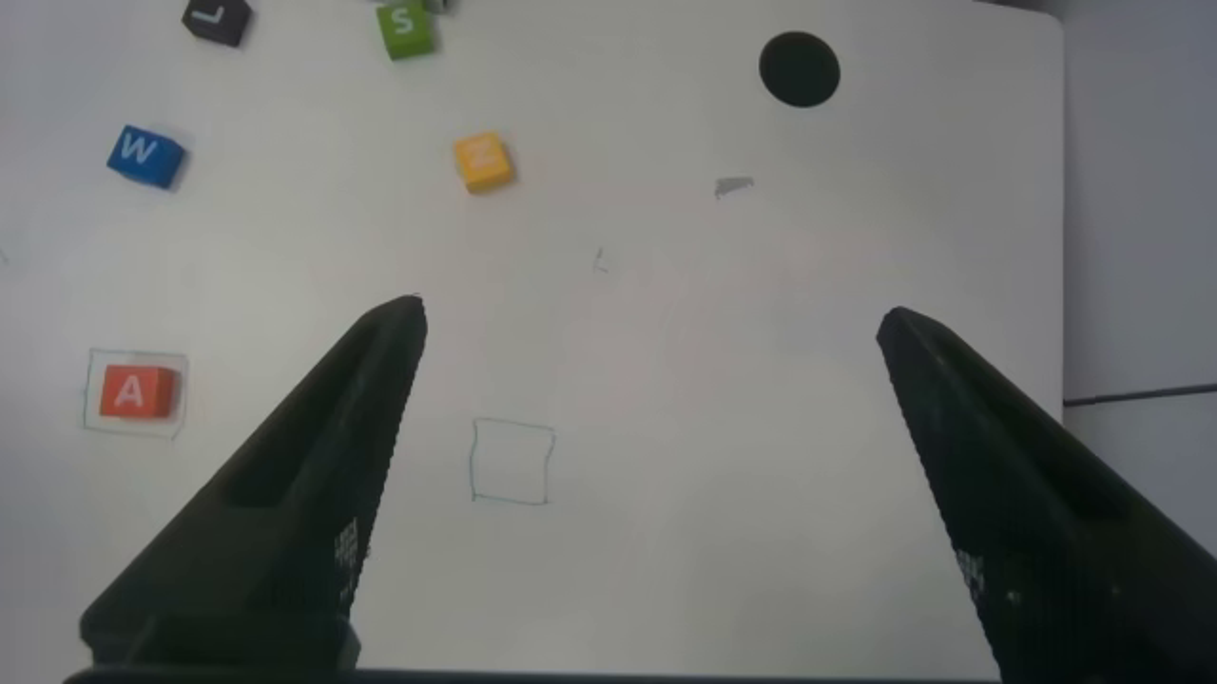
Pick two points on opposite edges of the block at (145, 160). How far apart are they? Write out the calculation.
Real size: about 3.0 cm
Edge pixels: (136, 179), (158, 135)
Size in the image = sqrt((158 - 136)^2 + (179 - 135)^2) = 49 px
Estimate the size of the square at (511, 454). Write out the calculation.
Real size: about 4.7 cm
Edge pixels: (507, 500), (515, 422)
Size in the image = sqrt((515 - 507)^2 + (500 - 422)^2) = 78 px
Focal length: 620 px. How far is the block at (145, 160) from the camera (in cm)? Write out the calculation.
Distance from the camera = focal length * real size / size in the image = 620 * 3.0 / 49 = 38.0 cm
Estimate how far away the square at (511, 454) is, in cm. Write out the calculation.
Distance from the camera = focal length * real size / size in the image = 620 * 4.7 / 78 = 37.4 cm
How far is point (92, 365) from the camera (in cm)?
36.7
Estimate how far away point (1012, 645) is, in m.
0.09
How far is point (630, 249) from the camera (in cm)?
40.5
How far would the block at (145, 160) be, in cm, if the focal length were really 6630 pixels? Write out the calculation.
Distance from the camera = focal length * real size / size in the image = 6630 * 3.0 / 49 = 405.9 cm
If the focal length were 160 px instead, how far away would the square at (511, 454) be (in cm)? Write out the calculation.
Distance from the camera = focal length * real size / size in the image = 160 * 4.7 / 78 = 9.6 cm
